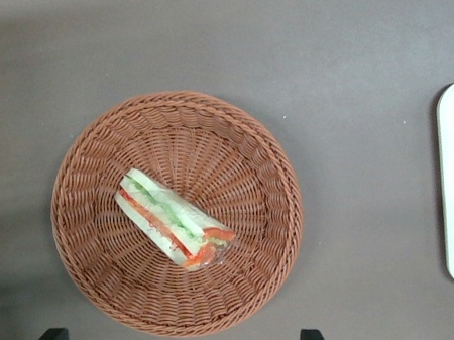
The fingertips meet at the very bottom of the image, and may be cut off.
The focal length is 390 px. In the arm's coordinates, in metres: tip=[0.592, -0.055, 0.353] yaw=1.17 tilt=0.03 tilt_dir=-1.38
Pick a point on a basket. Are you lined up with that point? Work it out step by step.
Basket: pixel (93, 276)
Going straight down, the gripper lands at: (211, 203)
Gap right in the image ≈ -0.148 m
Gap up in the image ≈ -0.088 m
Image right, in the arm's axes = (cos(yaw), sin(yaw)) = (cos(1.17), sin(1.17)) = (0.390, 0.921)
Image up, in the arm's axes = (-sin(yaw), cos(yaw)) = (-0.921, 0.390)
Move = gap right × image right + gap up × image up = -0.148 × (0.390, 0.921) + (-0.088) × (-0.921, 0.390) = (0.023, -0.171) m
Target = tip + move = (0.592, -0.055) + (0.023, -0.171) = (0.615, -0.226) m
Distance to move = √(0.023² + (-0.171)²) = 0.173 m
Lined up (within 0.02 m)? 0.173 ≥ 0.02, so no
